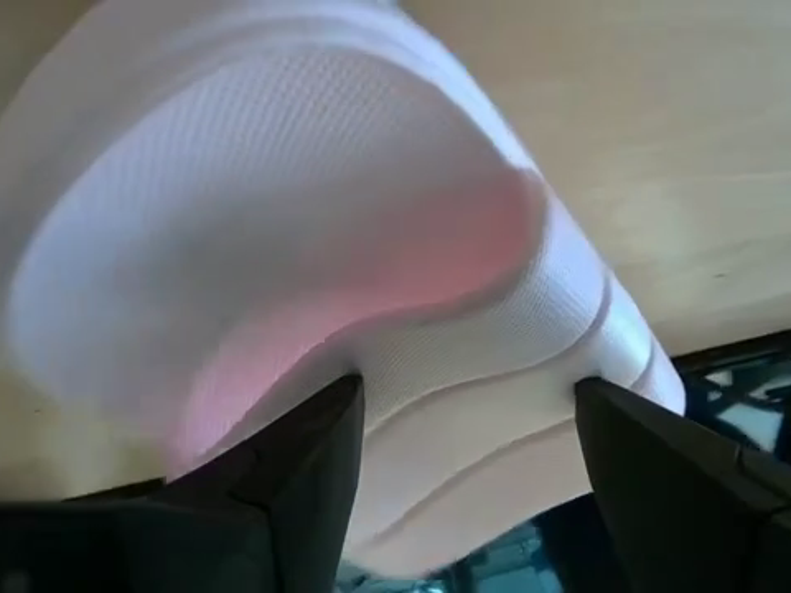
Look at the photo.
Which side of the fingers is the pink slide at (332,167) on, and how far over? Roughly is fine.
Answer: Left 2 cm
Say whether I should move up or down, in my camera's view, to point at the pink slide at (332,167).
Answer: Up
